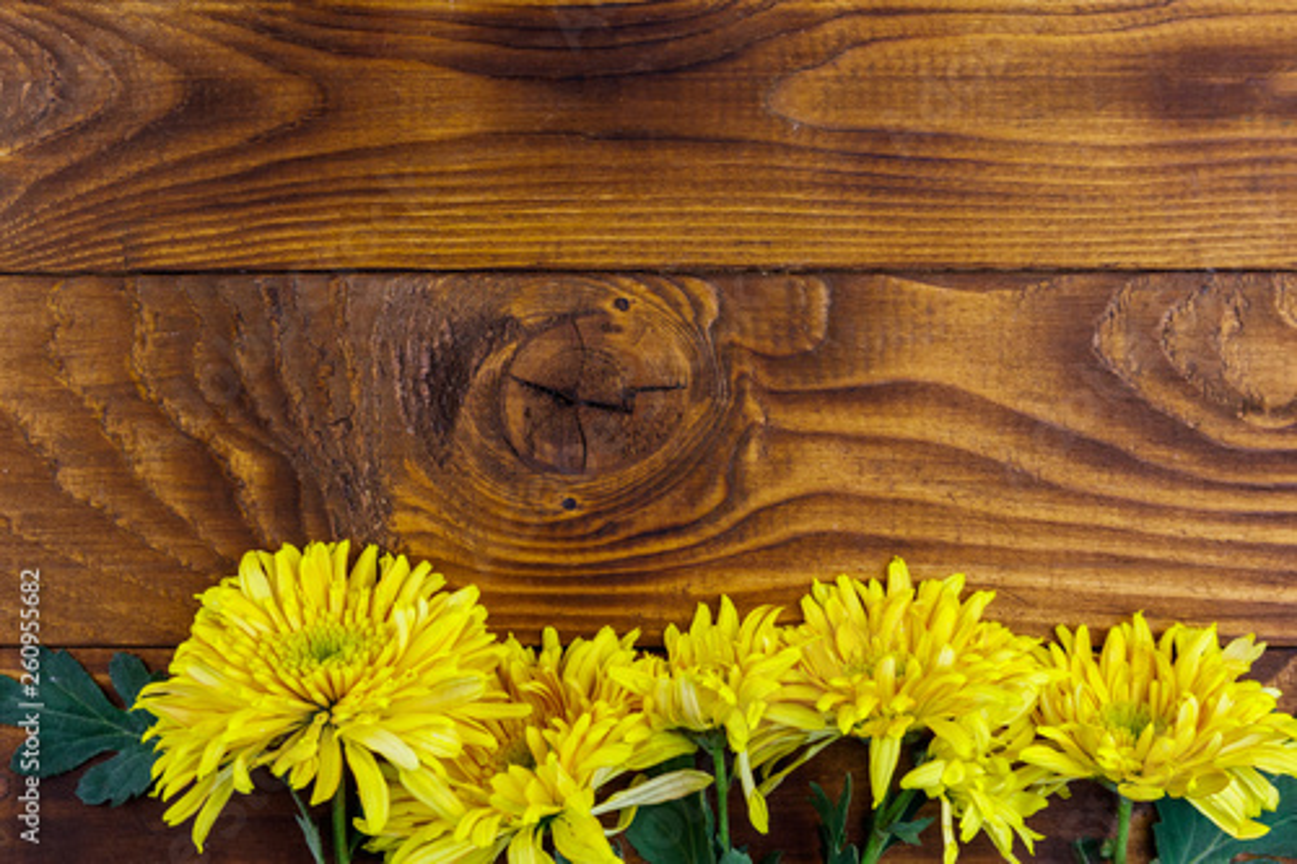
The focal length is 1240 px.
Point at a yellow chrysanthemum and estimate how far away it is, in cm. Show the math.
Pixel: (322, 681)
Endpoints: (149, 732), (488, 634)
Apparent span = √((488 - 149)² + (732 - 634)²) = 353 px
Real span ≈ 7.9 cm
Depth = focal length · real span / apparent span = 1240 · 7.9 / 353 = 27.8 cm
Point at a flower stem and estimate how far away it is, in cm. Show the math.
Pixel: (722, 790)
Endpoints: (719, 738), (725, 852)
Apparent span = √((725 - 719)² + (852 - 738)²) = 114 px
Real span ≈ 2.6 cm
Depth = focal length · real span / apparent span = 1240 · 2.6 / 114 = 28.3 cm
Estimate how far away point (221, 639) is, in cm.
27.9
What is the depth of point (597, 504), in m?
0.325
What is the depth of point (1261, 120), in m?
0.320
